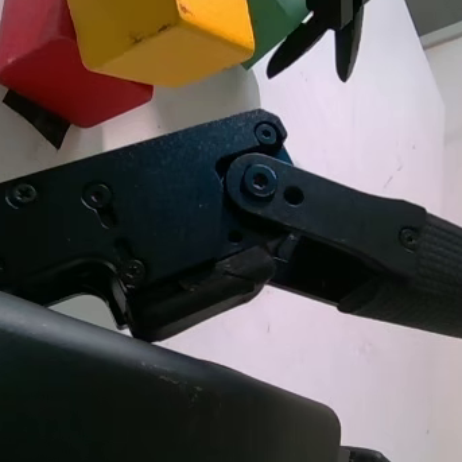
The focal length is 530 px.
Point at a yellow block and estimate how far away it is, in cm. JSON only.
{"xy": [158, 19], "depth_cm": 17.7}
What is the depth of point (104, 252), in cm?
8.2
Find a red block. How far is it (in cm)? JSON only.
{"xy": [38, 62], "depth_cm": 20.7}
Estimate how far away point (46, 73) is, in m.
0.213
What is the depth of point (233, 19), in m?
0.201
